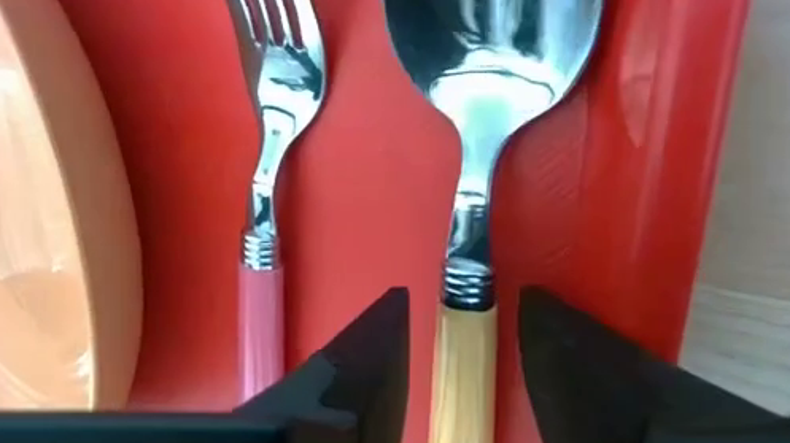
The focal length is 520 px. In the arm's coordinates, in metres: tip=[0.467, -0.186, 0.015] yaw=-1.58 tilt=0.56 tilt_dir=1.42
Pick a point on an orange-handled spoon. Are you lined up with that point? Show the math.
Orange-handled spoon: pixel (472, 169)
Where the gripper would land: (461, 307)
Error right in the image ≈ 0.001 m
Error up in the image ≈ 0.029 m
Image right, in the arm's axes = (cos(yaw), sin(yaw)) = (cos(-1.58), sin(-1.58)) = (-0.009, -1.000)
Image up, in the arm's axes = (-sin(yaw), cos(yaw)) = (1.000, -0.009)
Move = error right · image right + error up · image up = 0.001 · (-0.009, -1.000) + 0.029 · (1.000, -0.009) = (0.029, -0.001) m
Goal = tip + move = (0.467, -0.186) + (0.029, -0.001) = (0.496, -0.187) m
Length of the move = √(0.029² + (-0.001)²) = 0.029 m
Lined up (within 0.02 m)? 0.029 ≥ 0.02, so no
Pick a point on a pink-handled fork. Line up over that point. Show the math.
Pink-handled fork: pixel (271, 169)
Where the gripper would land: (461, 307)
Error right in the image ≈ -0.056 m
Error up in the image ≈ 0.023 m
Image right, in the arm's axes = (cos(yaw), sin(yaw)) = (cos(-1.58), sin(-1.58)) = (-0.009, -1.000)
Image up, in the arm's axes = (-sin(yaw), cos(yaw)) = (1.000, -0.009)
Move = error right · image right + error up · image up = -0.056 · (-0.009, -1.000) + 0.023 · (1.000, -0.009) = (0.024, 0.056) m
Goal = tip + move = (0.467, -0.186) + (0.024, 0.056) = (0.491, -0.130) m
Length of the move = √(0.024² + 0.056²) = 0.061 m
Already lined up (within 0.02 m)? 0.061 ≥ 0.02, so no
